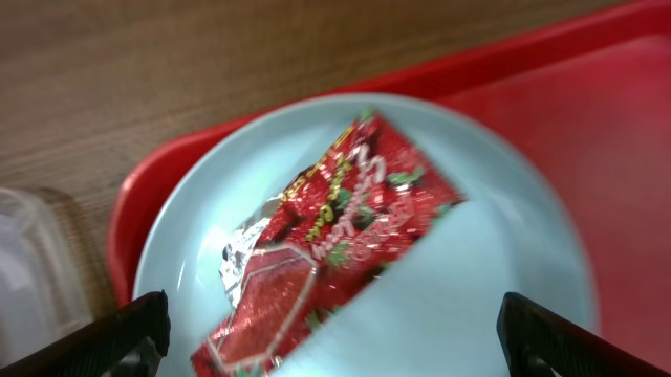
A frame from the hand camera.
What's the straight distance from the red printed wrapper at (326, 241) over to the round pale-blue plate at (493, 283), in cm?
7.7

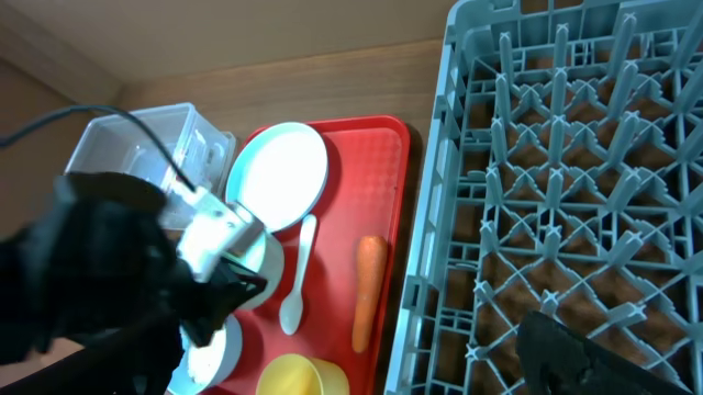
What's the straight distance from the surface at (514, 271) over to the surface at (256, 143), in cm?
42.3

